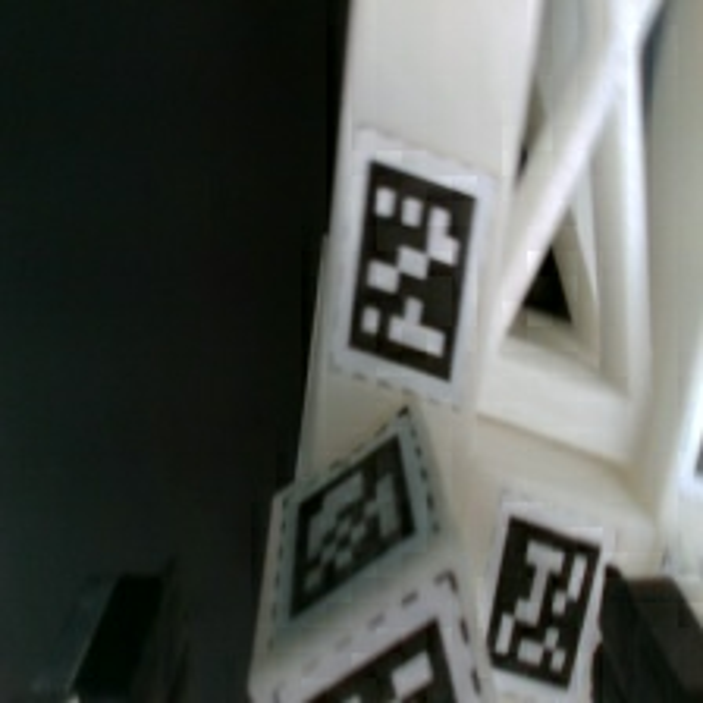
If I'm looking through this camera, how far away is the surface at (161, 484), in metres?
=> 0.195 metres
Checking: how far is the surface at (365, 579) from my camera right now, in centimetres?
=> 7.0 centimetres
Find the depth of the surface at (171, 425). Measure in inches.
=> 7.5 inches
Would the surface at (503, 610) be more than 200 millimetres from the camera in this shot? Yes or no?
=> no
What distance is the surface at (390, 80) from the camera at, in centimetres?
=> 8.4 centimetres
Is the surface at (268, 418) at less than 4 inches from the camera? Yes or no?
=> no
